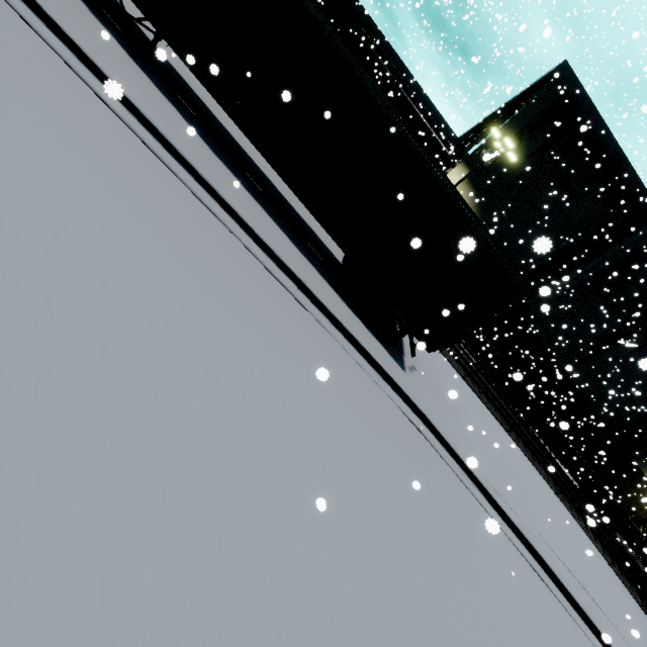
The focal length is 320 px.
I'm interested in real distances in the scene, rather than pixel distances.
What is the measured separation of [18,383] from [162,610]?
6.23 feet

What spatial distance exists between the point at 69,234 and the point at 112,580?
3.31m

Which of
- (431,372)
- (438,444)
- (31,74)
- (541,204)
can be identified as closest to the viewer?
(31,74)

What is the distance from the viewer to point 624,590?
49.5 feet

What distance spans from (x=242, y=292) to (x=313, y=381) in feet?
6.40

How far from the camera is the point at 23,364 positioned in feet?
8.09

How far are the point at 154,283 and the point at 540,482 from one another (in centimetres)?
1884

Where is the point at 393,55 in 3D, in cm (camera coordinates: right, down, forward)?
(646, -2470, 2977)

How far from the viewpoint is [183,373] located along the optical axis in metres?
3.54

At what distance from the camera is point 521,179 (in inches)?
952

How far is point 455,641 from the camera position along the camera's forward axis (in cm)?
428

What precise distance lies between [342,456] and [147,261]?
3850mm

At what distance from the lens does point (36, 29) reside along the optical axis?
18.1 ft

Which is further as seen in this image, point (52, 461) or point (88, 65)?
point (88, 65)

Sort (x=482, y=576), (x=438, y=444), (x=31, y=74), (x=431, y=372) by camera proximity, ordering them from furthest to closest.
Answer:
(x=431, y=372), (x=438, y=444), (x=482, y=576), (x=31, y=74)

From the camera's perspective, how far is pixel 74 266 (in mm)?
3324

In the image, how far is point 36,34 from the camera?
218 inches

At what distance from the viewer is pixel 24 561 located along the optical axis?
188cm

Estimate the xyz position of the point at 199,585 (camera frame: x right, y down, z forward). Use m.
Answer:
(-0.94, 2.00, 2.46)

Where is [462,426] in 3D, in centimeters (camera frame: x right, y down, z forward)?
(439, 324, 1022)

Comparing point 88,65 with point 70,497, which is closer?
point 70,497

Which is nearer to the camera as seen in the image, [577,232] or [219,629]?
[219,629]

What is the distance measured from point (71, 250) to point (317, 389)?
3.79 m
